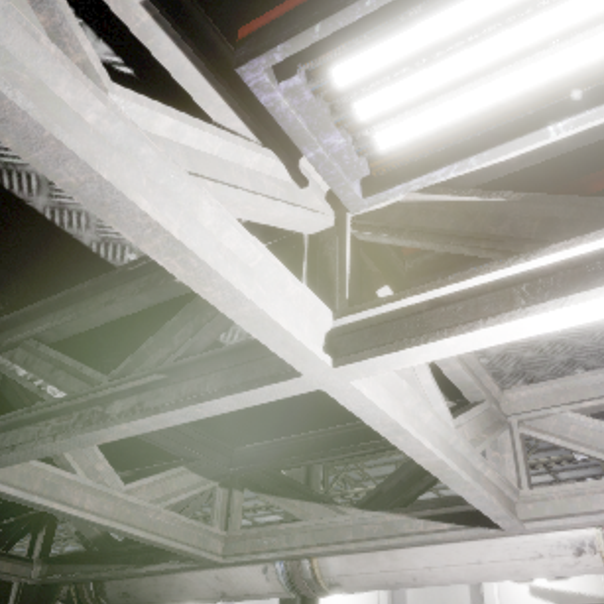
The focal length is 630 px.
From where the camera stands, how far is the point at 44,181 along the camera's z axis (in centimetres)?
242

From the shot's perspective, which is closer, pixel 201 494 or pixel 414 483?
pixel 414 483

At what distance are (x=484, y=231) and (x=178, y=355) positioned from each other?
1.18 metres

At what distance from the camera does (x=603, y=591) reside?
19819mm

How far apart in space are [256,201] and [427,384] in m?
1.26

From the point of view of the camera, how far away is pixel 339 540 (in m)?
3.84

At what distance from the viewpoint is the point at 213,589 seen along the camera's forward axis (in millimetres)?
4383

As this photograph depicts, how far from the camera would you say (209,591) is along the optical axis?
14.4ft

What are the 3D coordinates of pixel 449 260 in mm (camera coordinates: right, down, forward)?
(508, -139, 2163)

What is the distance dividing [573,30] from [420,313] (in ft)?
2.70

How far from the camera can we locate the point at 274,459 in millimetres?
4416

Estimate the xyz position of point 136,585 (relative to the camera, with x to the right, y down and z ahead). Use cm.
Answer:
(-124, 213, 470)

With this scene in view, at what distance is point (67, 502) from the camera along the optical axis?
3344mm

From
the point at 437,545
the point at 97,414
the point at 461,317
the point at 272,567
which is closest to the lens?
the point at 461,317

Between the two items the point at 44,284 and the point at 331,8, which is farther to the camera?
the point at 44,284

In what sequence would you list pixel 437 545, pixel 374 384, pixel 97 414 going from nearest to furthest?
pixel 374 384, pixel 97 414, pixel 437 545

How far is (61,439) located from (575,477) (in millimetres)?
19861

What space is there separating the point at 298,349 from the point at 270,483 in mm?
2788

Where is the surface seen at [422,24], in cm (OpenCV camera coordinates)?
(28, -64, 147)

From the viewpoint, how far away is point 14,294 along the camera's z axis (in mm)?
3055

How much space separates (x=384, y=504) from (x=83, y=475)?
1754 millimetres

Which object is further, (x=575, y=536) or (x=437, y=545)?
(x=437, y=545)

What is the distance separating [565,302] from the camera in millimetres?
1578
